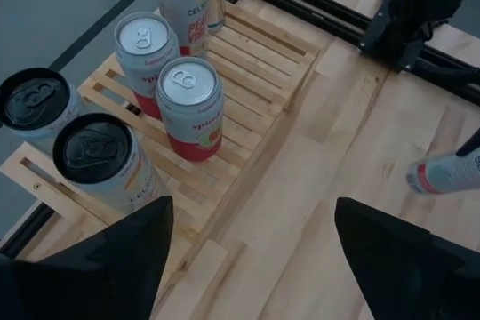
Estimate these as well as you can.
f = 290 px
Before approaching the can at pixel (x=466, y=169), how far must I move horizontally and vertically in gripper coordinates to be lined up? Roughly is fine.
286 millimetres to the right, then 76 millimetres down.
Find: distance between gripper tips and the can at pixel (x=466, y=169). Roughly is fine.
382 millimetres.
